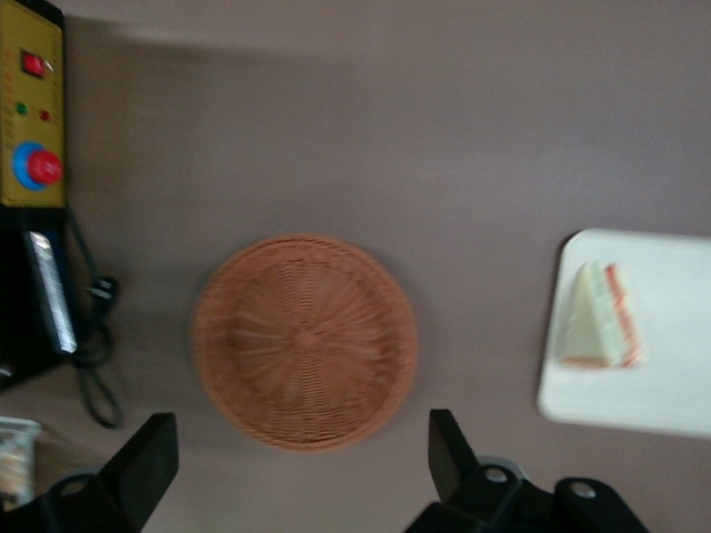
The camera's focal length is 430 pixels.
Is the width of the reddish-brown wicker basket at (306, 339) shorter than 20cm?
No
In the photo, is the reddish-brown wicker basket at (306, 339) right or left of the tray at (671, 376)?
left
